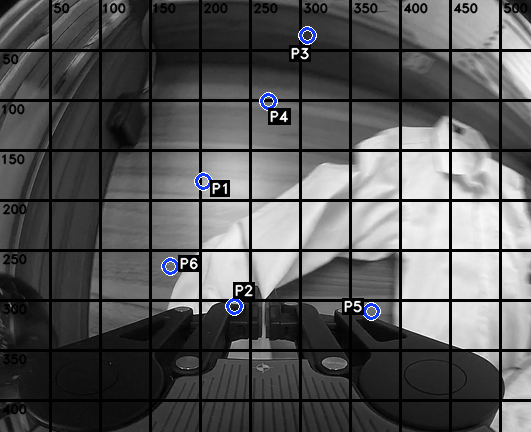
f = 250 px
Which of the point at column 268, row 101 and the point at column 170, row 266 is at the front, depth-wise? point at column 170, row 266
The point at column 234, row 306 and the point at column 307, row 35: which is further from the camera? point at column 307, row 35
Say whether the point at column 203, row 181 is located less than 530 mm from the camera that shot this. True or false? true
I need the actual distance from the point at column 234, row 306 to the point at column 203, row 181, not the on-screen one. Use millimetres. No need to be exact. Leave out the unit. 218
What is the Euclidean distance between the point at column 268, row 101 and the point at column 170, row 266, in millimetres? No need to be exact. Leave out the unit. 267
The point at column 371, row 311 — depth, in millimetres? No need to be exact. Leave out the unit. 270
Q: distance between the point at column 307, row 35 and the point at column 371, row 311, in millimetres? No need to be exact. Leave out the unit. 400
